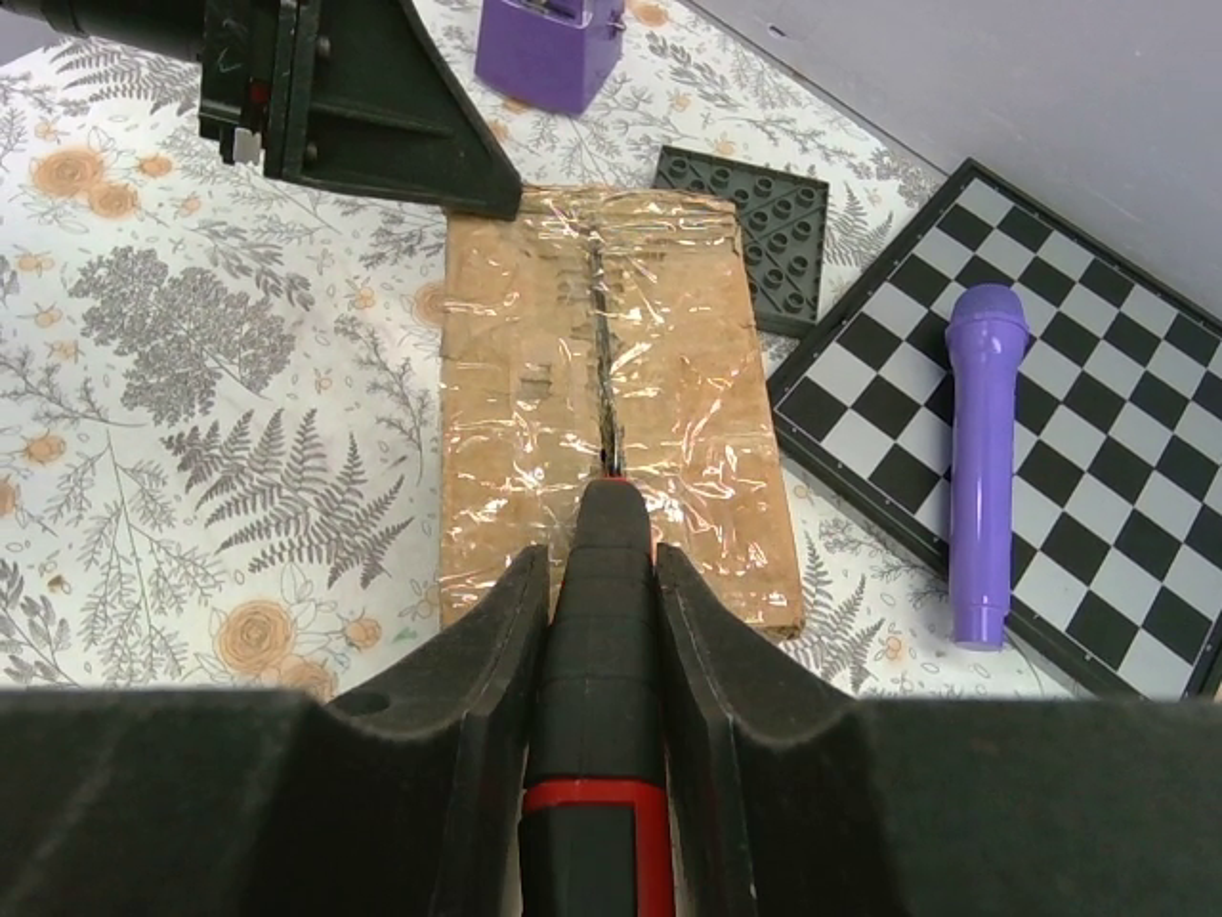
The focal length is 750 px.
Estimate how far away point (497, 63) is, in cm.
56.9
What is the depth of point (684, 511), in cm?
22.9
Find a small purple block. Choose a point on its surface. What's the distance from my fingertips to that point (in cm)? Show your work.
Where the fingertips would meet: pixel (604, 563), depth ≈ 14.9 cm
Small purple block: pixel (548, 52), depth ≈ 54.5 cm
Ahead = object depth - fingertip depth = 54.5 - 14.9 = 39.6 cm
Right of the fingertips ≈ -4.5 cm
Down from the fingertips ≈ -32.2 cm
Total distance = √(ahead² + right² + down²) = √(39.6² + (-4.5)² + (-32.2)²) = 51.2 cm
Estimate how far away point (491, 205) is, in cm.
26.3
